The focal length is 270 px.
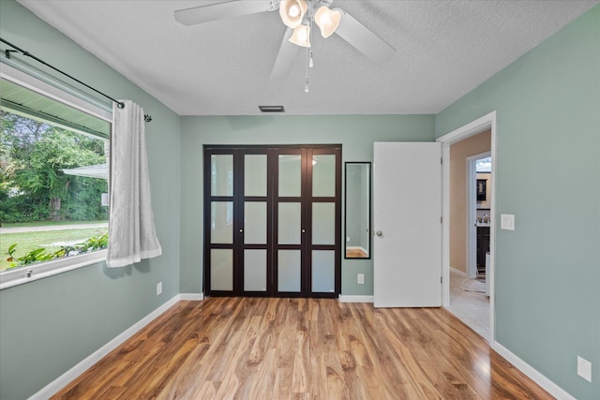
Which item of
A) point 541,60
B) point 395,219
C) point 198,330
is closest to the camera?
point 541,60

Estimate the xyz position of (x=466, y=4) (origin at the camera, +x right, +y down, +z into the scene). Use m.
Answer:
(0.99, -1.17, 1.58)

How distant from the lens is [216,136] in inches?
143

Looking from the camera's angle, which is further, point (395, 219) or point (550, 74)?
point (395, 219)

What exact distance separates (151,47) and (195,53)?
1.04 feet

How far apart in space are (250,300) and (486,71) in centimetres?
359

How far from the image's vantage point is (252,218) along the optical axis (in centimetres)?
364

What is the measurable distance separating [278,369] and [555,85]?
289 cm

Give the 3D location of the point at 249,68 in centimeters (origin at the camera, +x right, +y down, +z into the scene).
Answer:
(-45, -117, 237)

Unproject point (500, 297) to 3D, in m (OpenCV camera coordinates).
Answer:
(1.76, 0.86, 2.35)

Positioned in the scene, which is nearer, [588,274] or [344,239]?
[588,274]

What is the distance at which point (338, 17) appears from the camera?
128 cm

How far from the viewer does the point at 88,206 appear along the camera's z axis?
2.20 metres

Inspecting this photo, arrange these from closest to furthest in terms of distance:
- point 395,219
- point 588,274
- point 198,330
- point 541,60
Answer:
point 588,274, point 541,60, point 198,330, point 395,219

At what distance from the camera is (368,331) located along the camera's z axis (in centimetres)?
272

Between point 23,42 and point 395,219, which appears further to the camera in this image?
point 395,219

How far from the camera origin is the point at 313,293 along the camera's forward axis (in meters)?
3.61

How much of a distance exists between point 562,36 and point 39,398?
13.7 ft

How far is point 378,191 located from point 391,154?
50 cm

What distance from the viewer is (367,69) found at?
2367 mm

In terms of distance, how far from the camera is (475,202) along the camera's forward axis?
4.75 metres

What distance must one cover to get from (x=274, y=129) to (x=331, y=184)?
1066 mm

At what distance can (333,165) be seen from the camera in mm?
3615
